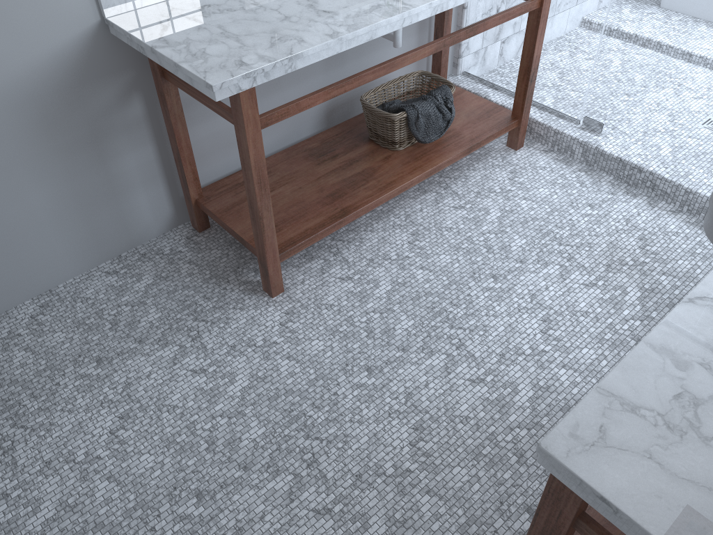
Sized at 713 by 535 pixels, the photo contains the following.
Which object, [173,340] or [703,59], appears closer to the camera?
[173,340]

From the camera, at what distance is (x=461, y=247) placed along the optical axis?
2.42m

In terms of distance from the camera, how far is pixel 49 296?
2271 mm

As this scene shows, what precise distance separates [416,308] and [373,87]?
4.09 feet

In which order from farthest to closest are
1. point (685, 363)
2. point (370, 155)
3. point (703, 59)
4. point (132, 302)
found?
point (703, 59) → point (370, 155) → point (132, 302) → point (685, 363)

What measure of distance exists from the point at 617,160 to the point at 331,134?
1251mm

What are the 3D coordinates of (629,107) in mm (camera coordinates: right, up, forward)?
(1934, 1131, 4369)

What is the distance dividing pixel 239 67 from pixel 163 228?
105cm

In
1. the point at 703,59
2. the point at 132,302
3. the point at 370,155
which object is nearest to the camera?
the point at 132,302

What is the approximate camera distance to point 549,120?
290 cm

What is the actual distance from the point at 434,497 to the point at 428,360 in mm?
470

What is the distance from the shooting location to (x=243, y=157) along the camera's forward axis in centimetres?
186

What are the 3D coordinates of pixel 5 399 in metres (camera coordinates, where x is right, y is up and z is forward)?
(-1.10, -0.41, 1.94)

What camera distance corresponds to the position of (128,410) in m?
1.90

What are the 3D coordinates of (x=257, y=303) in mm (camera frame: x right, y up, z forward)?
(-355, -129, 2222)

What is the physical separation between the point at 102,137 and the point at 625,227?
2.02m

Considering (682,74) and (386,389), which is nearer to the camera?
(386,389)

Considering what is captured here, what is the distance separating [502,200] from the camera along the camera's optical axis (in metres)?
2.63

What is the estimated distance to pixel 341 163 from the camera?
8.44ft

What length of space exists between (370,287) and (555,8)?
154 inches

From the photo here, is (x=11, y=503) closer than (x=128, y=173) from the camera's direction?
Yes

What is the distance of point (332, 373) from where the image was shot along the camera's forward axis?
1.99 metres

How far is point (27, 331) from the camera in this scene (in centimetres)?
215
